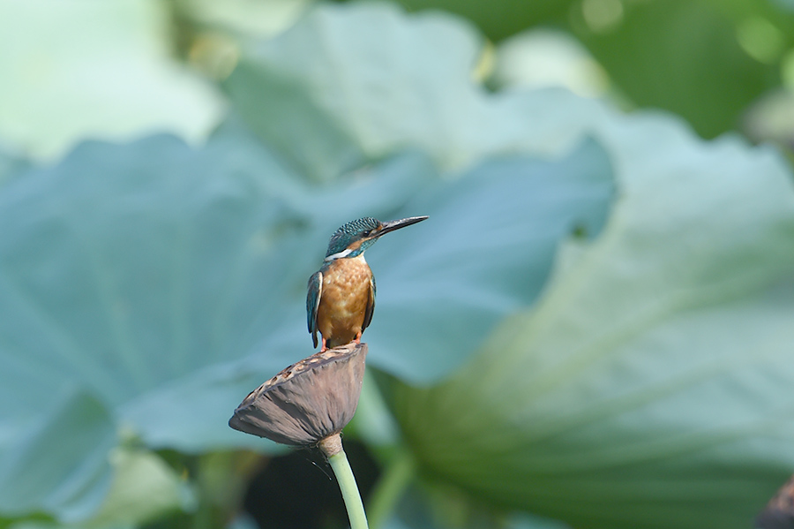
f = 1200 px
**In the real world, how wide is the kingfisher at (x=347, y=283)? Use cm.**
4.5 cm

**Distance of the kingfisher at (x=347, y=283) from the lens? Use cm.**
89.5 cm

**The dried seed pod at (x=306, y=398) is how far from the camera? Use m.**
0.812 m

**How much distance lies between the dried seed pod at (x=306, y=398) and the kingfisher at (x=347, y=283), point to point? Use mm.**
116 mm

